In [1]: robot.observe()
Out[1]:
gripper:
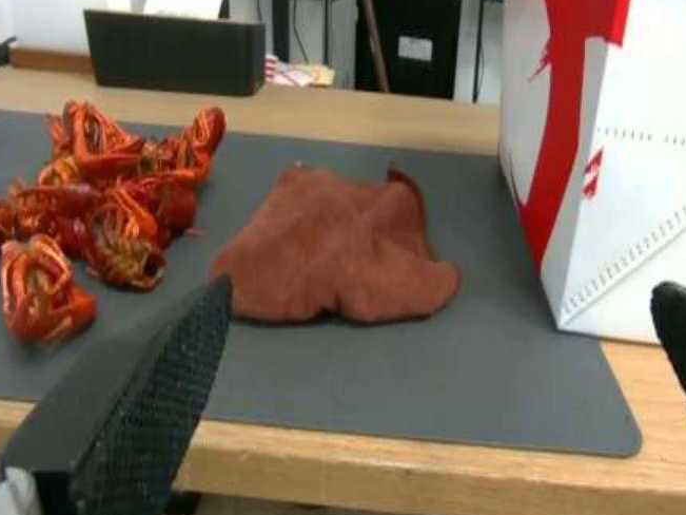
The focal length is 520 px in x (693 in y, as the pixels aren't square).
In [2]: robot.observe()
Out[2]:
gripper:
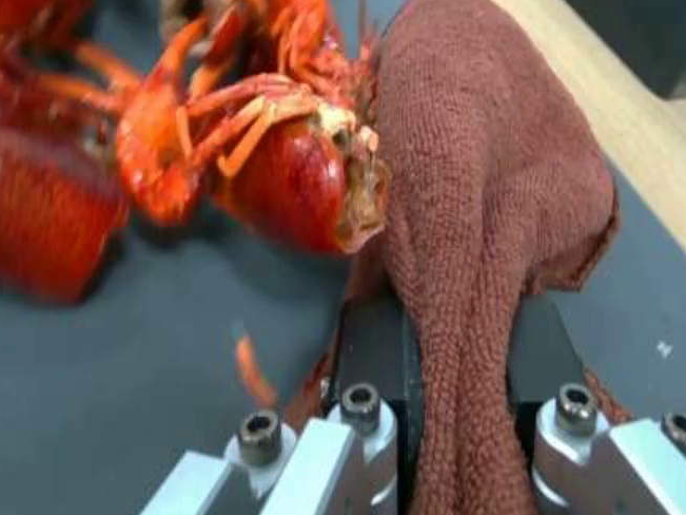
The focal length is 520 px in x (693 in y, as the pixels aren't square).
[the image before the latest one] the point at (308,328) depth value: 31 cm
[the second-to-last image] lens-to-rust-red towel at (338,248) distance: 34 cm
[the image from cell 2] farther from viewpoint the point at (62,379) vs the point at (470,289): The point at (62,379)
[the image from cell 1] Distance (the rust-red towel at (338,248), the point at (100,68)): 60 cm
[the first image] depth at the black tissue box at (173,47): 77 cm
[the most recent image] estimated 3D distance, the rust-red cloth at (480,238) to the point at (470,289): 1 cm
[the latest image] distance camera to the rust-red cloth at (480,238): 11 cm
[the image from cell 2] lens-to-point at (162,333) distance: 14 cm
